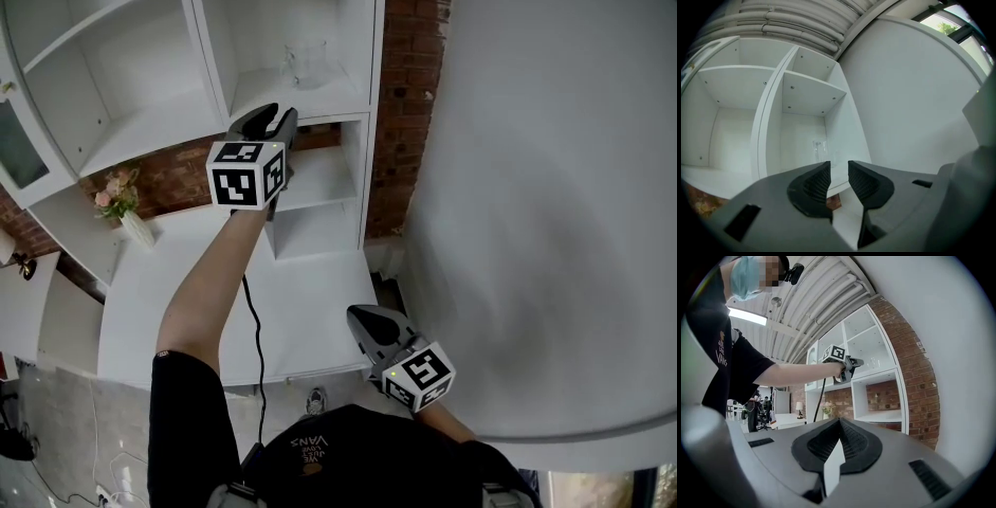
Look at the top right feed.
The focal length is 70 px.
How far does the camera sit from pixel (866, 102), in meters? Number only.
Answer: 0.645
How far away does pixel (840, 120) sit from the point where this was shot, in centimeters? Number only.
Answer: 35.9
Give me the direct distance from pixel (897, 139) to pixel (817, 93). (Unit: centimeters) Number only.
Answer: 55.4
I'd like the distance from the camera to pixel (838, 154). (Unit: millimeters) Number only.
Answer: 355
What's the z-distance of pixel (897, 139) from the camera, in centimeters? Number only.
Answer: 42.4
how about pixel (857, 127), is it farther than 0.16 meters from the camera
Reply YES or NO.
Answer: YES
